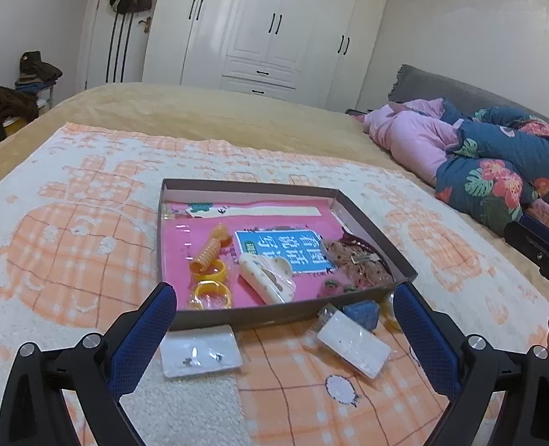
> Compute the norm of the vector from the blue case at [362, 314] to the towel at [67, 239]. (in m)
about 0.341 meters
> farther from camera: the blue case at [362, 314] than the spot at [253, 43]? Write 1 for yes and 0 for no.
0
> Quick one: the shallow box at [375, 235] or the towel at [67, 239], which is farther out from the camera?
the shallow box
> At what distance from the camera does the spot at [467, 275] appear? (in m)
about 0.387 meters
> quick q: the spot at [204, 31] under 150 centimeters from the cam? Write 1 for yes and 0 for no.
0
